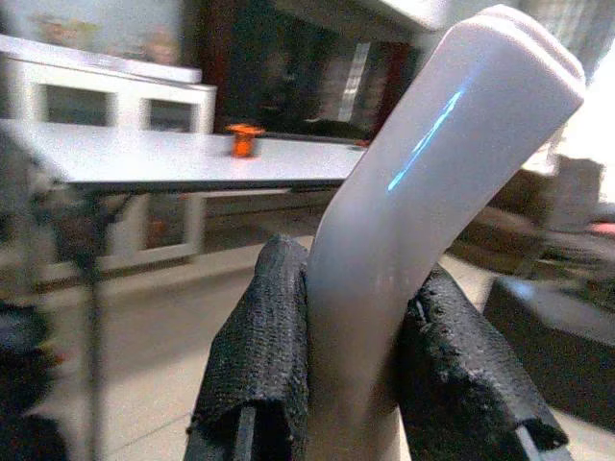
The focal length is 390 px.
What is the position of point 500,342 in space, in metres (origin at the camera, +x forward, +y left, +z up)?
(0.062, -0.031, -0.018)

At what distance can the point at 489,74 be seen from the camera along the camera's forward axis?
6.3cm

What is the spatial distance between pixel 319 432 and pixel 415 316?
3.2 cm

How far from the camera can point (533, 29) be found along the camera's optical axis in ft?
0.221

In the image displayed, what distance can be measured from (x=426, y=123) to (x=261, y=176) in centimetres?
82.8

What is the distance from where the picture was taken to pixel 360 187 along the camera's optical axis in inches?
2.75

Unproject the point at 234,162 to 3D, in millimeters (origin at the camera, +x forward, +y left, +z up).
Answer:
(938, 177, 154)

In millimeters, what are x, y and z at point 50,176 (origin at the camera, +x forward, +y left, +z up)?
(618, 411, 81)

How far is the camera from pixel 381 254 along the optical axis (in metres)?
0.067

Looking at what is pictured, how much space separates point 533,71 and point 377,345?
5.3 cm

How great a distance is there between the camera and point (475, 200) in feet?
0.224

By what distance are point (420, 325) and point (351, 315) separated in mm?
12

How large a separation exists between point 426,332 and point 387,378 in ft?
0.051

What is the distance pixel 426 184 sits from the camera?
66 mm

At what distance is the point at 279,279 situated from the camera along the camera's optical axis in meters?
0.070

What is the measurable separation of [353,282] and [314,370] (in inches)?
0.80

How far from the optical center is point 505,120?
0.064 meters

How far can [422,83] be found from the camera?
0.070 meters
